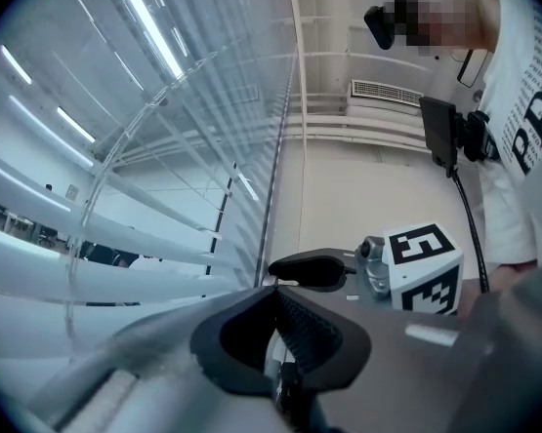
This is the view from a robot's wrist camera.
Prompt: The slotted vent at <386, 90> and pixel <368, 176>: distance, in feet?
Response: 3.5 ft

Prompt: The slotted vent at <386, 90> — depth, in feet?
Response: 3.4 ft

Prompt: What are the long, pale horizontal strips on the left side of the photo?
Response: They look like the slats of a window blind.

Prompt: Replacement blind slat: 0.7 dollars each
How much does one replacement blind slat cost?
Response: One replacement blind slat costs 0.7 dollars.

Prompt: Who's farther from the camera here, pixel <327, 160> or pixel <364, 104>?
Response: pixel <327, 160>

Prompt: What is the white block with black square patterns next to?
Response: It is next to a dark gripper jaw.

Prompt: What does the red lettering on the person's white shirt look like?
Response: The lettering on the white shirt is black, not red.

